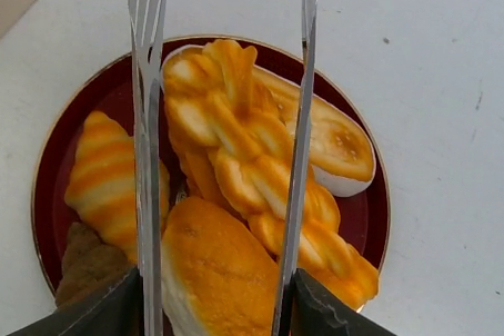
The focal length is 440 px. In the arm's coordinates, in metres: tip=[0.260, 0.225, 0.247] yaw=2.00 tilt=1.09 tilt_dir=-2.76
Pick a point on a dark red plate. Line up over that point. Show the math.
Dark red plate: at (107, 92)
Where the gripper would land: (206, 296)
Error right in the image ≈ -0.090 m
Error up in the image ≈ 0.181 m
Image right, in the arm's axes = (cos(yaw), sin(yaw)) = (cos(2.00), sin(2.00)) = (-0.416, 0.909)
Image up, in the arm's axes = (-sin(yaw), cos(yaw)) = (-0.909, -0.416)
Move = error right × image right + error up × image up = -0.090 × (-0.416, 0.909) + 0.181 × (-0.909, -0.416) = (-0.127, -0.157) m
Target = tip + move = (0.260, 0.225) + (-0.127, -0.157) = (0.133, 0.068) m
Length of the move = √((-0.127)² + (-0.157)²) = 0.202 m
Lined up before moving (within 0.02 m)? 0.202 ≥ 0.02, so no
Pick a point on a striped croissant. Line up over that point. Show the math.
Striped croissant: at (102, 179)
Where the gripper would land: (206, 296)
Error right in the image ≈ -0.079 m
Error up in the image ≈ 0.089 m
Image right, in the arm's axes = (cos(yaw), sin(yaw)) = (cos(2.00), sin(2.00)) = (-0.416, 0.909)
Image up, in the arm's axes = (-sin(yaw), cos(yaw)) = (-0.909, -0.416)
Move = error right × image right + error up × image up = -0.079 × (-0.416, 0.909) + 0.089 × (-0.909, -0.416) = (-0.048, -0.109) m
Target = tip + move = (0.260, 0.225) + (-0.048, -0.109) = (0.212, 0.116) m
Length of the move = √((-0.048)² + (-0.109)²) = 0.119 m
Lined up before moving (within 0.02 m)? 0.119 ≥ 0.02, so no
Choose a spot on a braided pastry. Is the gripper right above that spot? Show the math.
Braided pastry: at (230, 139)
Where the gripper would land: (206, 296)
Error right in the image ≈ 0.014 m
Error up in the image ≈ 0.106 m
Image right, in the arm's axes = (cos(yaw), sin(yaw)) = (cos(2.00), sin(2.00)) = (-0.416, 0.909)
Image up, in the arm's axes = (-sin(yaw), cos(yaw)) = (-0.909, -0.416)
Move = error right × image right + error up × image up = 0.014 × (-0.416, 0.909) + 0.106 × (-0.909, -0.416) = (-0.102, -0.031) m
Target = tip + move = (0.260, 0.225) + (-0.102, -0.031) = (0.158, 0.194) m
Length of the move = √((-0.102)² + (-0.031)²) = 0.107 m
Lined up (within 0.02 m)? 0.107 ≥ 0.02, so no
